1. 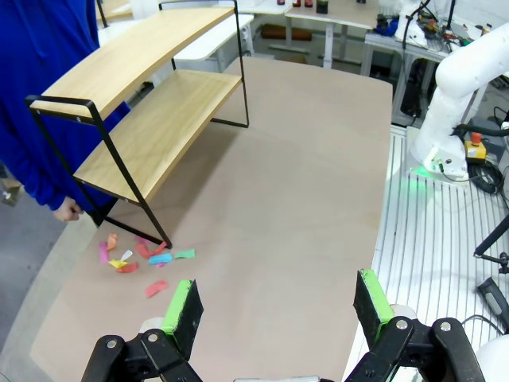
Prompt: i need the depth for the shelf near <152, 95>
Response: Around 643 mm

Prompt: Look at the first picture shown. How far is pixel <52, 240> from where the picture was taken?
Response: Around 1578 mm

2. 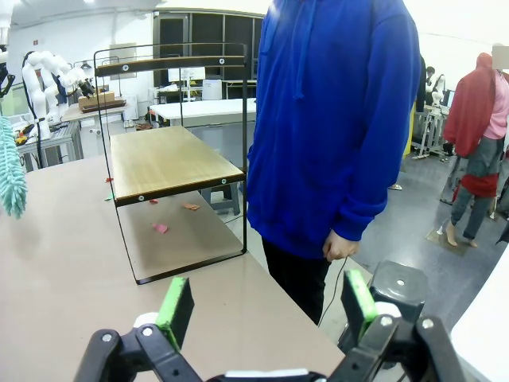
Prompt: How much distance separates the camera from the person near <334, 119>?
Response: Around 523 mm

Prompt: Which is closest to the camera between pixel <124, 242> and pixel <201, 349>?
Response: Pixel <201, 349>

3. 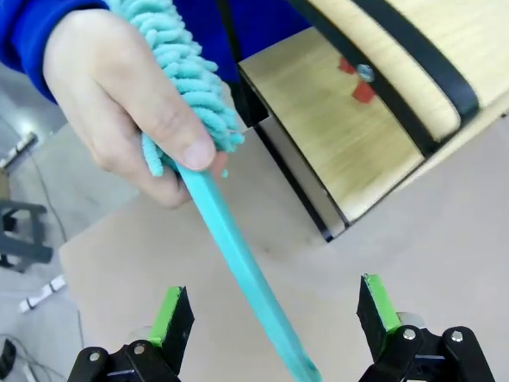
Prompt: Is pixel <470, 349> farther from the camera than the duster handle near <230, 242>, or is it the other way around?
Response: The duster handle near <230, 242>

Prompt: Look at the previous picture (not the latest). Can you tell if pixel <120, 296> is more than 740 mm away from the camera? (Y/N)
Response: N

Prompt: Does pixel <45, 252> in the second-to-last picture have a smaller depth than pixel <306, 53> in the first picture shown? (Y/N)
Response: Y

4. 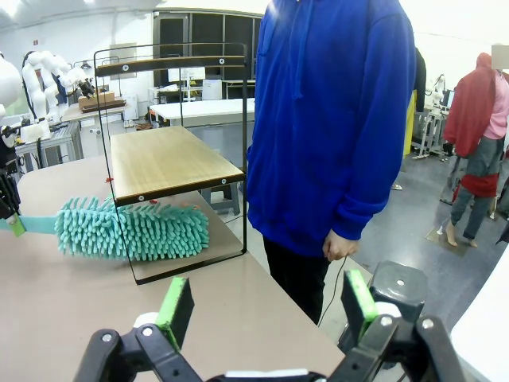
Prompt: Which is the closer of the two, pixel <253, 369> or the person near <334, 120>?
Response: Pixel <253, 369>

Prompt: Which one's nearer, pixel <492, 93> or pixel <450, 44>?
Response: Pixel <492, 93>

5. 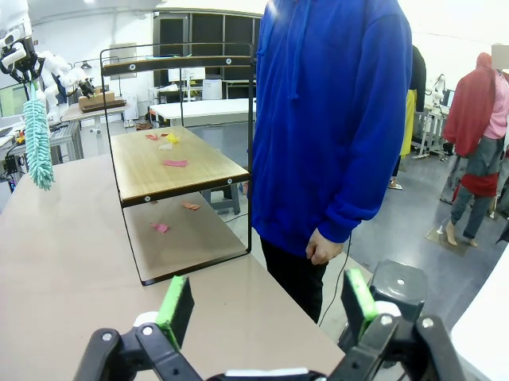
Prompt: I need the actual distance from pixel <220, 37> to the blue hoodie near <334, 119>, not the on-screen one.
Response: Around 7383 mm

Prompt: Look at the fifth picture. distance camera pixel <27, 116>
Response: Around 608 mm

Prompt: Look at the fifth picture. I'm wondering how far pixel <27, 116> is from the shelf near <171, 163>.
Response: Around 542 mm

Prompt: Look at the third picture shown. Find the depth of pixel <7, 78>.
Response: Around 1837 mm

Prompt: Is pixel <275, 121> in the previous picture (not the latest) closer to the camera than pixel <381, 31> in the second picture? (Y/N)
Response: N

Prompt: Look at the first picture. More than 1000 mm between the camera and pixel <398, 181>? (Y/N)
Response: N

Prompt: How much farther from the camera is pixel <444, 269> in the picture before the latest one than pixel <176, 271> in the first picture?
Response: 1073 mm

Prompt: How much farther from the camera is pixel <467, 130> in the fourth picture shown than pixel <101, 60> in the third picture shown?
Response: 1454 mm

